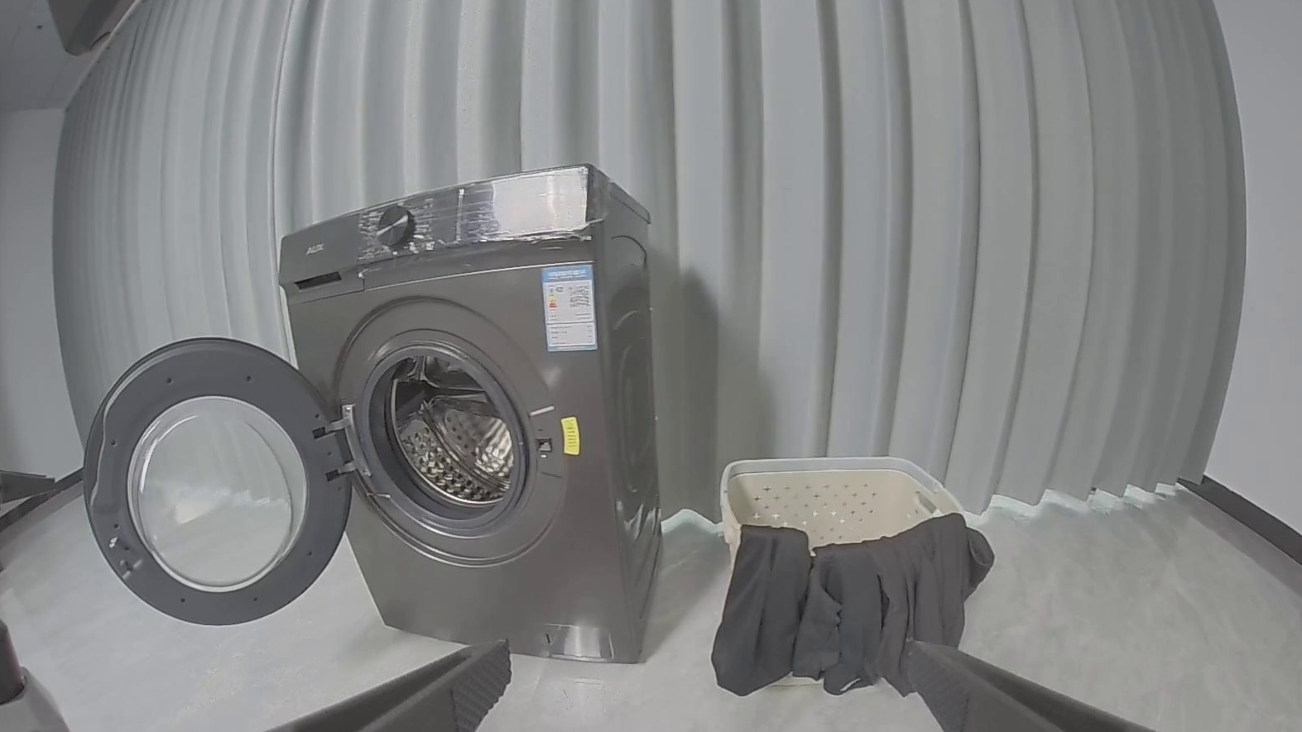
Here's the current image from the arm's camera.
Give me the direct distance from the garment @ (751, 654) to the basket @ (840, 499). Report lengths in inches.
It comes to 15.3 in.
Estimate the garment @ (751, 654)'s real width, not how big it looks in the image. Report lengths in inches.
My estimate is 4.3 in.
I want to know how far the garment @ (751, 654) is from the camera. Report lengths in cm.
Its depth is about 57.6 cm.
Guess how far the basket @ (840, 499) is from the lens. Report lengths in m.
Its depth is about 0.846 m.
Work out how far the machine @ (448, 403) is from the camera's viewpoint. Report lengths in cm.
The depth is 91.9 cm.
